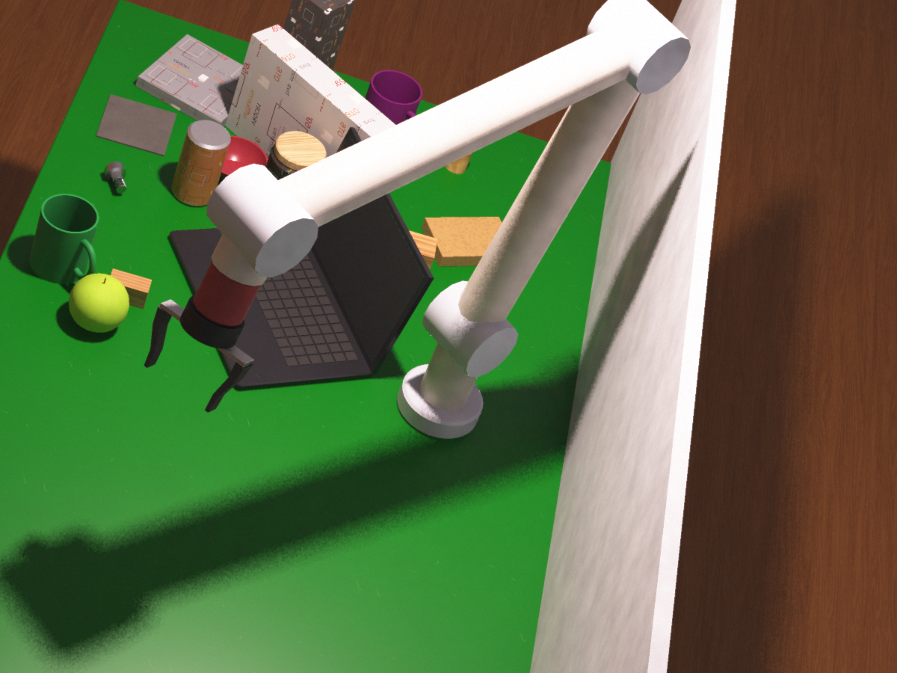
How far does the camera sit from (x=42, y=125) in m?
4.749

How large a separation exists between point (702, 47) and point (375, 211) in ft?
1.722

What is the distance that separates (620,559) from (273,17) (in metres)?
2.687

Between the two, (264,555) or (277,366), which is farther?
(277,366)

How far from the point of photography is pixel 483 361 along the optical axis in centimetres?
333.1

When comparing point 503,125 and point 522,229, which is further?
point 522,229

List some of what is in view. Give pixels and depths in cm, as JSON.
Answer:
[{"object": "laptop", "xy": [325, 297], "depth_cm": 354.2}, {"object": "mug", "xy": [64, 239], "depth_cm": 336.1}]

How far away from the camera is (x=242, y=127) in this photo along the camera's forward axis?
3.752 meters

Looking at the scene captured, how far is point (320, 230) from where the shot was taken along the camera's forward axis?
3.591 meters

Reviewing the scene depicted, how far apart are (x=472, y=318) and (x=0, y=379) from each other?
64.9 centimetres

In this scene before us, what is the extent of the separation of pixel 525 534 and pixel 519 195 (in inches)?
18.82

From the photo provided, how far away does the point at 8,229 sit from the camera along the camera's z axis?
177.59 inches

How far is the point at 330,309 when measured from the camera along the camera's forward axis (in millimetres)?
3527

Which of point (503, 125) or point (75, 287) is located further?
point (75, 287)

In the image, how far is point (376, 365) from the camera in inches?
135.78

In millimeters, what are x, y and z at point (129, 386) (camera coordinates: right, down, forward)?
(-442, 69, 3317)

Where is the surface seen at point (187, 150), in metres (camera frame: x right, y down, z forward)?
(-0.388, -0.276, 3.560)

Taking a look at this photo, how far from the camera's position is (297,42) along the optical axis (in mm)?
3674
